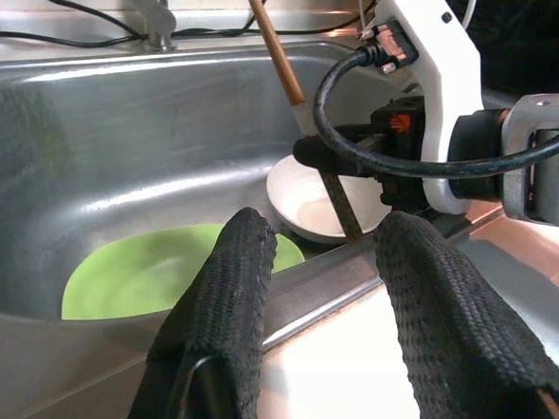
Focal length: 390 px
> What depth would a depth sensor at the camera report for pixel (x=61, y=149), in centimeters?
around 40.5 centimeters
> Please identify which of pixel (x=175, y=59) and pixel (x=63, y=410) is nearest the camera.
pixel (x=63, y=410)
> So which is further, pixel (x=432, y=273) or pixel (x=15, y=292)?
pixel (x=15, y=292)
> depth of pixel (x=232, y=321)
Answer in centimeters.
around 6.4 centimeters
